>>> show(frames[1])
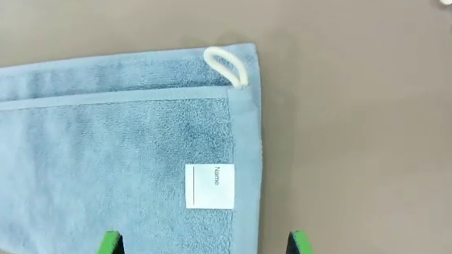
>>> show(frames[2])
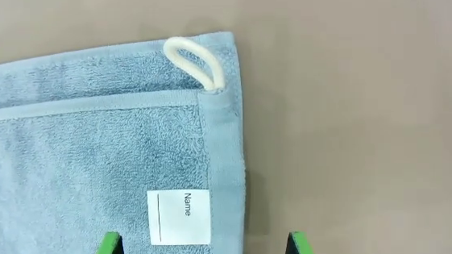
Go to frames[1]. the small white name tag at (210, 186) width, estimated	0.03 m.
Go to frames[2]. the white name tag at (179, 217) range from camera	0.16 m.
